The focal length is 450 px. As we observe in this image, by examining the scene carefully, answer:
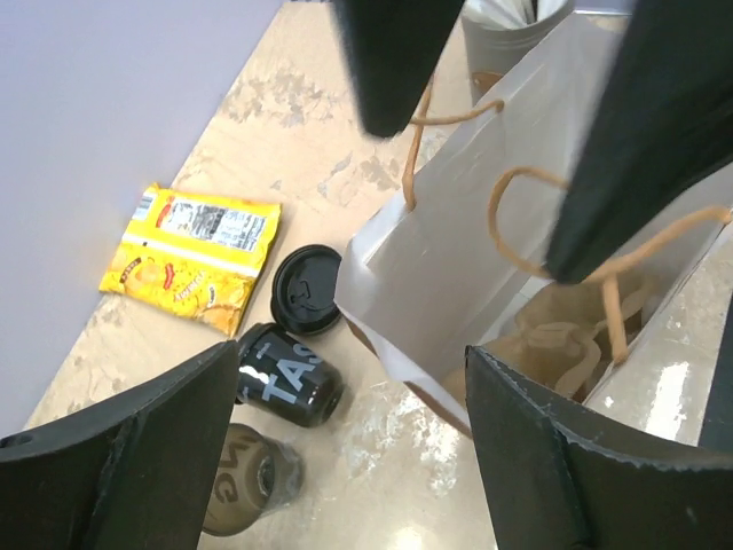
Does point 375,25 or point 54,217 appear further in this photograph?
point 54,217

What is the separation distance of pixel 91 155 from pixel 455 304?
1.651 feet

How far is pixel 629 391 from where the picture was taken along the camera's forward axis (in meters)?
0.40

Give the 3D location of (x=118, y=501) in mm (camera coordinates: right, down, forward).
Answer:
(-44, 39, 77)

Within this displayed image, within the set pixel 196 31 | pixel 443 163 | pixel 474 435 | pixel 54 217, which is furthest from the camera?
pixel 196 31

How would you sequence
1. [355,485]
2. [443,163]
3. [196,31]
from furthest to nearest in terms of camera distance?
[196,31]
[355,485]
[443,163]

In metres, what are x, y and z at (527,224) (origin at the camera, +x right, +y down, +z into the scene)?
(0.131, -0.047, 0.380)

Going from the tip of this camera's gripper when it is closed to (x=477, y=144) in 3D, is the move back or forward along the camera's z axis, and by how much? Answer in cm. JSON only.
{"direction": "forward", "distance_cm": 10.3}

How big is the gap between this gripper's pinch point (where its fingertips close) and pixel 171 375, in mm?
57

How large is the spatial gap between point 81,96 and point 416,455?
56.3cm

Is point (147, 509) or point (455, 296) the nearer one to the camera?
point (147, 509)

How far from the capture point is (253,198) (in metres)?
0.61

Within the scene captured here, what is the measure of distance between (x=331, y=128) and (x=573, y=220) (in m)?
0.58

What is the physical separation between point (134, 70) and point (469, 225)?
526mm

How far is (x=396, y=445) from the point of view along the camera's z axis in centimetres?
43.7

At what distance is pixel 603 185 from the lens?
0.228 feet

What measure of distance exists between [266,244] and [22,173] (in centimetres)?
28.2

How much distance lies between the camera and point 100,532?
0.234 ft

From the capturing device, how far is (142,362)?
0.56 meters

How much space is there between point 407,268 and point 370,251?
0.129ft

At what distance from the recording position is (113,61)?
1.813 ft

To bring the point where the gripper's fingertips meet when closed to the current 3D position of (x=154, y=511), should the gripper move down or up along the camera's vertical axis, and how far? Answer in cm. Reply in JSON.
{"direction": "down", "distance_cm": 2.3}

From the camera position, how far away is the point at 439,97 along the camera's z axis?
1.915 feet

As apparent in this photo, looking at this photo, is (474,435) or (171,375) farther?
(474,435)

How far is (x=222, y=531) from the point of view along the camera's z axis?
1.186 feet

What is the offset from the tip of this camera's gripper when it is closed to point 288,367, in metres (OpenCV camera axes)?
(-0.073, 0.060, 0.276)

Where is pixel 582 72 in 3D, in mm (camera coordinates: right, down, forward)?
(124, -122, 263)
